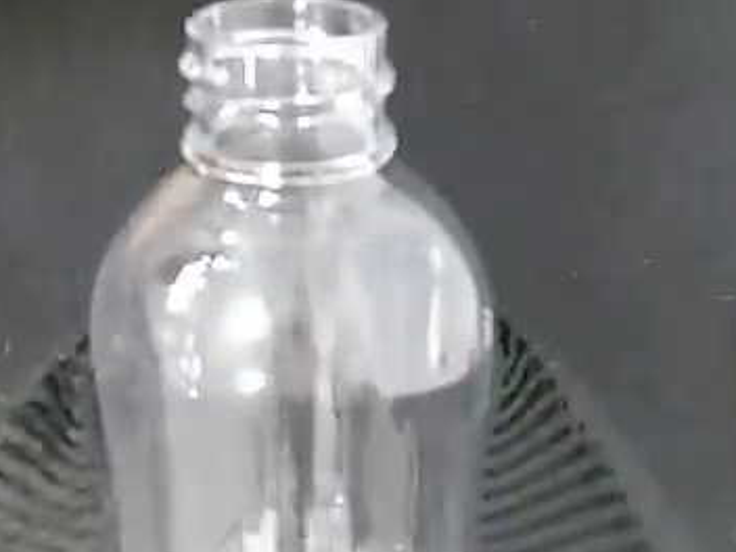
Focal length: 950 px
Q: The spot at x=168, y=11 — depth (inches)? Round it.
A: 8 in
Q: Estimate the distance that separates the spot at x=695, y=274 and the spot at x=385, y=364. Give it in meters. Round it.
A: 0.17 m
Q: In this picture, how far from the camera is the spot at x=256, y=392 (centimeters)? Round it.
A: 10 cm
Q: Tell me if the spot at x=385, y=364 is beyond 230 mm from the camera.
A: no
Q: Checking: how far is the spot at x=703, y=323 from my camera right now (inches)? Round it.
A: 10 in
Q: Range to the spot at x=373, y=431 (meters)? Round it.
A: 0.10 m
